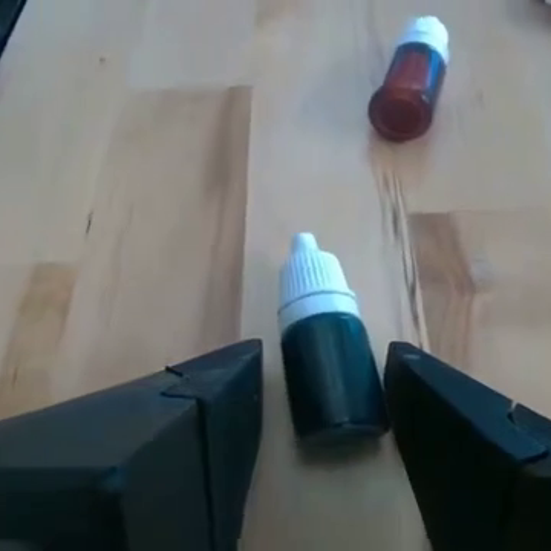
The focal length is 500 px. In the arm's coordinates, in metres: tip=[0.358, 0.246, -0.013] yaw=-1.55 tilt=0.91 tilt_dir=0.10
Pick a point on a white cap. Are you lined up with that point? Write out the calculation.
White cap: at (316, 282)
Spot straight below the gripper: (334, 363)
Gap right in the image ≈ -0.003 m
Gap up in the image ≈ 0.011 m
Image right, in the arm's axes = (cos(yaw), sin(yaw)) = (cos(-1.55), sin(-1.55)) = (0.021, -1.000)
Image up, in the arm's axes = (-sin(yaw), cos(yaw)) = (1.000, 0.021)
Move = gap right · image right + gap up · image up = -0.003 · (0.021, -1.000) + 0.011 · (1.000, 0.021) = (0.011, 0.003) m
Target = tip + move = (0.358, 0.246) + (0.011, 0.003) = (0.369, 0.249) m
Length of the move = √(0.011² + 0.003²) = 0.011 m
Lined up (within 0.02 m)? 0.011 < 0.02, so yes
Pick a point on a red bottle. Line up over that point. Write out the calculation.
Red bottle: at (409, 84)
Spot straight below the gripper: (334, 363)
Gap right in the image ≈ 0.023 m
Gap up in the image ≈ 0.069 m
Image right, in the arm's axes = (cos(yaw), sin(yaw)) = (cos(-1.55), sin(-1.55)) = (0.021, -1.000)
Image up, in the arm's axes = (-sin(yaw), cos(yaw)) = (1.000, 0.021)
Move = gap right · image right + gap up · image up = 0.023 · (0.021, -1.000) + 0.069 · (1.000, 0.021) = (0.069, -0.022) m
Target = tip + move = (0.358, 0.246) + (0.069, -0.022) = (0.427, 0.224) m
Length of the move = √(0.069² + (-0.022)²) = 0.072 m
Already lined up (within 0.02 m)? 0.072 ≥ 0.02, so no
